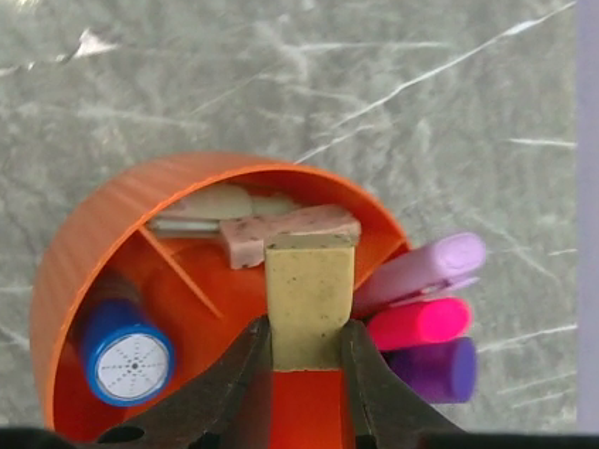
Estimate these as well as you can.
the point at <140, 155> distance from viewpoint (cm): 25.8
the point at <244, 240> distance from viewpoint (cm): 21.5
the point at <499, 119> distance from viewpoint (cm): 34.6
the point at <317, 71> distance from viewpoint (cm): 28.6
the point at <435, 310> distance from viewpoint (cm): 19.7
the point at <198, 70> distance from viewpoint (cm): 26.0
